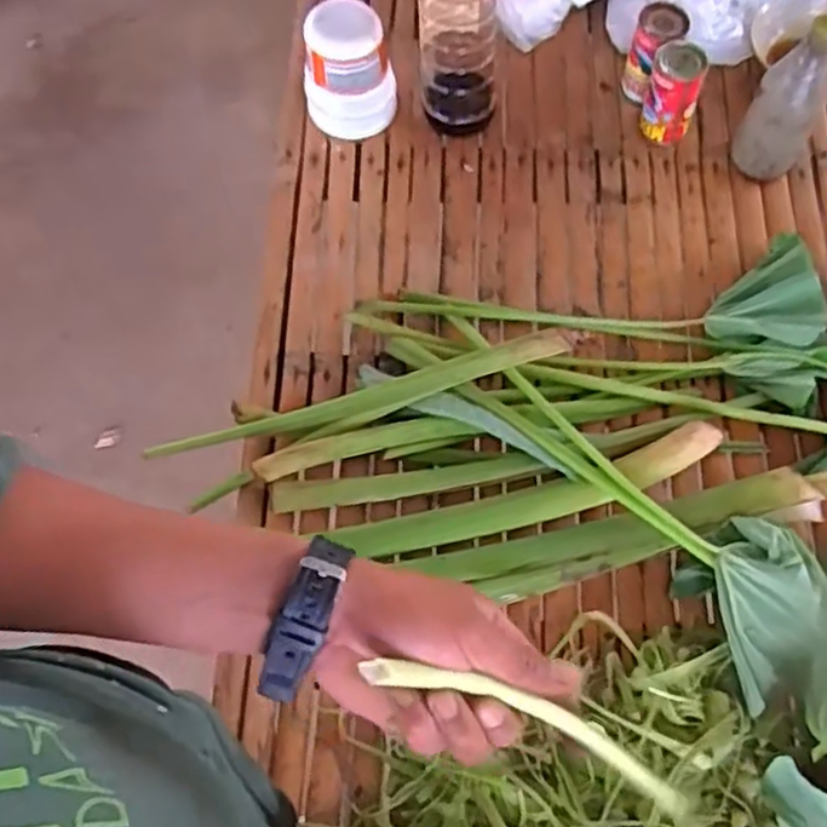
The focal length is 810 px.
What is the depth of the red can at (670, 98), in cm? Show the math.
Opposite edges: (687, 40), (656, 145)
Physical size ≈ 11.4 cm
Apparent size = √((687 − 656)² + (145 − 40)²) = 109 px
Depth = focal length × physical size ÷ apparent size = 810 × 11.4 ÷ 109 = 84.7 cm
